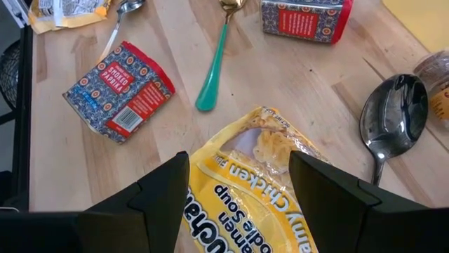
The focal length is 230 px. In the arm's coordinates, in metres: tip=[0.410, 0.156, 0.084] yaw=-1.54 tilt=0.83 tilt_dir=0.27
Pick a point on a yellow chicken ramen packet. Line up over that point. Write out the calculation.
Yellow chicken ramen packet: at (259, 183)
Going straight down, the gripper lands at: (257, 184)
Error right in the image ~ 0.002 m
Error up in the image ~ 0.000 m
Image right, in the arm's axes = (cos(yaw), sin(yaw)) = (cos(-1.54), sin(-1.54)) = (0.031, -1.000)
Image up, in the arm's axes = (-sin(yaw), cos(yaw)) = (1.000, 0.031)
Move = error right * image right + error up * image up = 0.002 * (0.031, -1.000) + 0.000 * (1.000, 0.031) = (0.000, -0.002) m
New position = tip + move = (0.410, 0.156) + (0.000, -0.002) = (0.410, 0.154) m
Length of the move = sqrt(0.000**2 + (-0.002)**2) = 0.002 m
Lined up already (within 0.02 m)? 0.002 < 0.02, so yes
